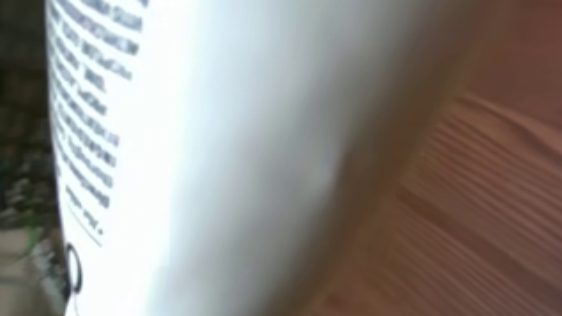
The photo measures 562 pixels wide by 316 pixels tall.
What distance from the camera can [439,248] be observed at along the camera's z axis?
375 mm

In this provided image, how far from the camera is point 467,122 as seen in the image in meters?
0.376

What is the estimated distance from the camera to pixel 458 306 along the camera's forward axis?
36.0 centimetres

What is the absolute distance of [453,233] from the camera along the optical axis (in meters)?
0.370

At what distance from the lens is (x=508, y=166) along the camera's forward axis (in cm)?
35.5

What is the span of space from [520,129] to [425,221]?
0.255 feet

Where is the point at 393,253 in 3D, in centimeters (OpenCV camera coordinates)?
(7.0, 6.1, 39.7)

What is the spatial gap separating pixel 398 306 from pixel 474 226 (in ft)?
0.231

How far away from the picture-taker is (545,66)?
1.148 feet

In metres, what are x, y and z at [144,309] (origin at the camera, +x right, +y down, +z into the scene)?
(-0.015, 0.017, 0.062)

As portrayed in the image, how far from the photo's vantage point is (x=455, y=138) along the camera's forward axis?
380 mm

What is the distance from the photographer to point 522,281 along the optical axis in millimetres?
339

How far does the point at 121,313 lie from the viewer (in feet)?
0.205

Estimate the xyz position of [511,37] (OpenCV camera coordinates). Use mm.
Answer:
(132, -71, 367)
